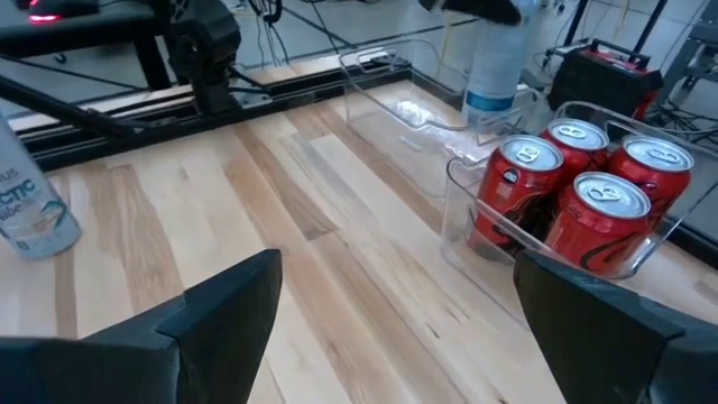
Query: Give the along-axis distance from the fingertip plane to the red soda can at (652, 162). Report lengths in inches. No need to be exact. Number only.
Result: 8
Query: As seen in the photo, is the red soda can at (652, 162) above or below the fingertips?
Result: above
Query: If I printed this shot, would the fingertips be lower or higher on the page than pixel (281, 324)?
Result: higher
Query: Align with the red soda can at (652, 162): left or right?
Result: right
